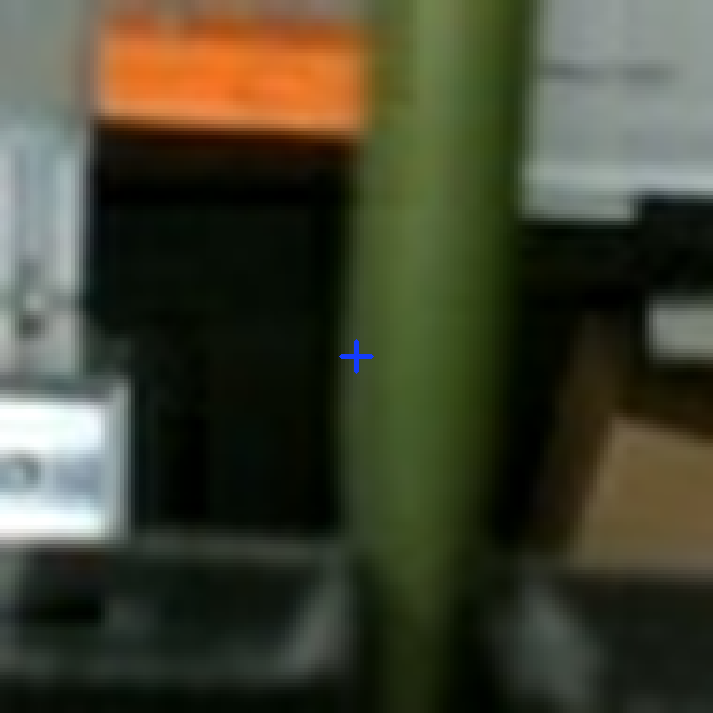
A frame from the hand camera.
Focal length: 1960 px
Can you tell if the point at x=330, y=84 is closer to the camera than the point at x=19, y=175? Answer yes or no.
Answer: Yes.
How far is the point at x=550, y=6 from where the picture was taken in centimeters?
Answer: 31.8 cm.
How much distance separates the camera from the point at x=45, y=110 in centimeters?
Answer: 32.7 cm.
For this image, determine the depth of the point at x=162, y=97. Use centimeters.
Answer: 30.8 cm.
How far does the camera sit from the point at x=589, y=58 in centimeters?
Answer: 32.1 cm.
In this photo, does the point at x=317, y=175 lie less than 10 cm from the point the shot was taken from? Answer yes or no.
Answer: No.
